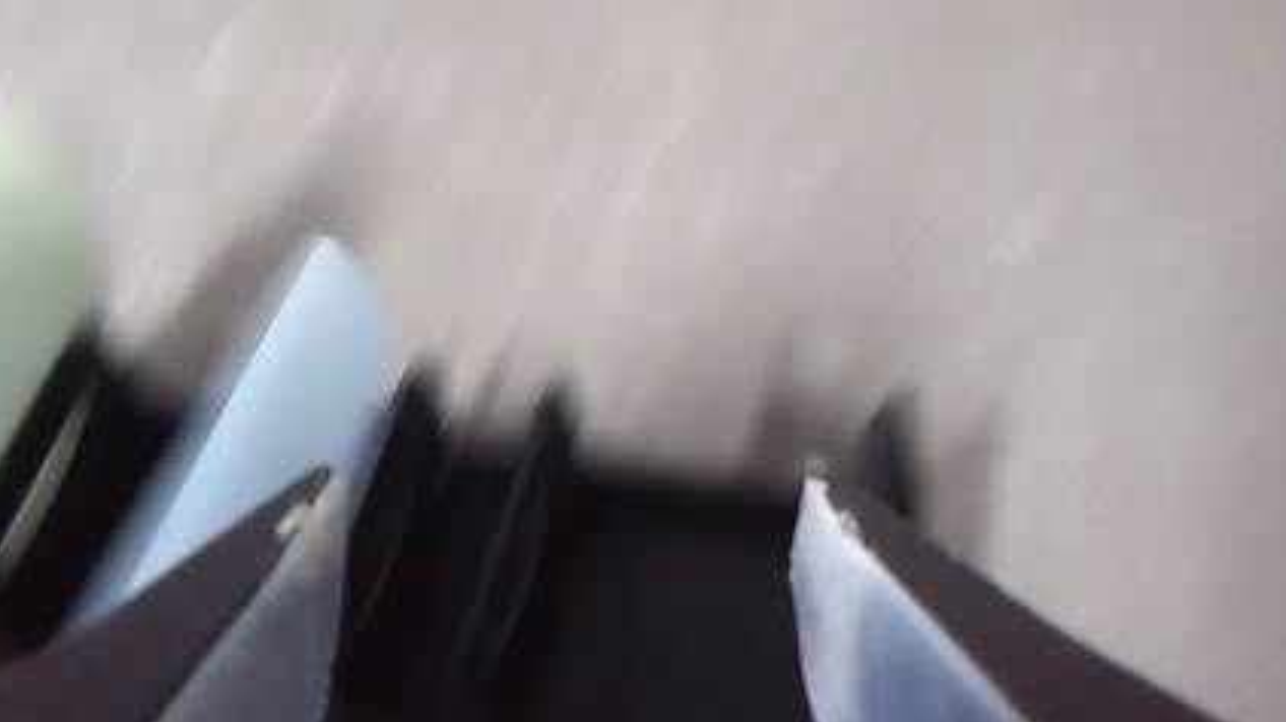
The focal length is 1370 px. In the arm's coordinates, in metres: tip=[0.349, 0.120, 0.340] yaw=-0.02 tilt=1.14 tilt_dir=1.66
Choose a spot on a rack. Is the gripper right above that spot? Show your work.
Rack: at (671, 638)
Going straight down, the gripper lands: below the image
Error right in the image ≈ -0.033 m
Error up in the image ≈ 0.140 m
Image right, in the arm's axes = (cos(yaw), sin(yaw)) = (cos(-0.02), sin(-0.02)) = (1.000, -0.020)
Image up, in the arm's axes = (-sin(yaw), cos(yaw)) = (0.020, 1.000)
Move = error right × image right + error up × image up = -0.033 × (1.000, -0.020) + 0.140 × (0.020, 1.000) = (-0.030, 0.141) m
Target = tip + move = (0.349, 0.120) + (-0.030, 0.141) = (0.319, 0.261) m
Distance to move = √((-0.030)² + 0.141²) = 0.144 m
Lined up (within 0.02 m)? 0.144 ≥ 0.02, so no
